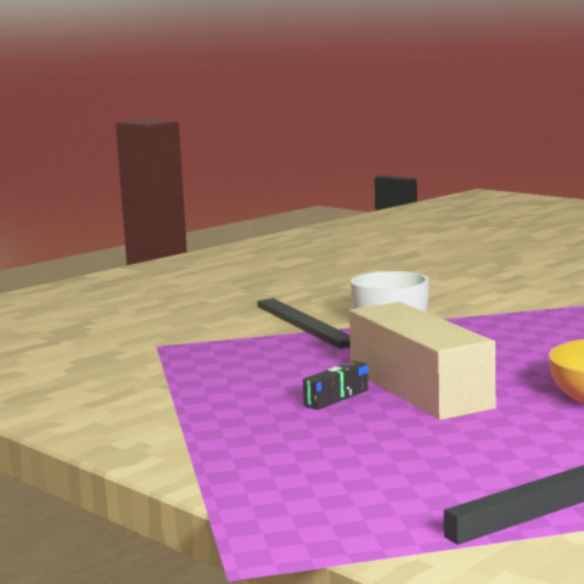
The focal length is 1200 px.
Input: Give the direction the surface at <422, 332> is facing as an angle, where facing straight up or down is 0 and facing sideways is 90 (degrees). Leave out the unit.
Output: 0
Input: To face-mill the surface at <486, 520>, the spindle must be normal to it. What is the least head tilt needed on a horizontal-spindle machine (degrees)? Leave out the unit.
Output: 0
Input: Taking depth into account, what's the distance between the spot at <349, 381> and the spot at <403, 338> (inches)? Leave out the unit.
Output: 1.9
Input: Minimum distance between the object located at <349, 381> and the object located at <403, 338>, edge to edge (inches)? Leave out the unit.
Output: 0.4
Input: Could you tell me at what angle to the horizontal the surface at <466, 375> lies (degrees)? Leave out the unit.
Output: 90
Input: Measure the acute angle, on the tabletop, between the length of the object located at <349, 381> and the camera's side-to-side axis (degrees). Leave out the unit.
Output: 46
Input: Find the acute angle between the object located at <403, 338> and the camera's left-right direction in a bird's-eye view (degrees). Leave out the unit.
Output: 66
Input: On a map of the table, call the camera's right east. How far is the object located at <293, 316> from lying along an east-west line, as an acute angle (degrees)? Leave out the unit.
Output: 65
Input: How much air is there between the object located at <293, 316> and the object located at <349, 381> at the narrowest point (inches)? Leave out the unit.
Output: 3.8
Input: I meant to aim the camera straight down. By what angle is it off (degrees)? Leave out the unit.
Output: 76
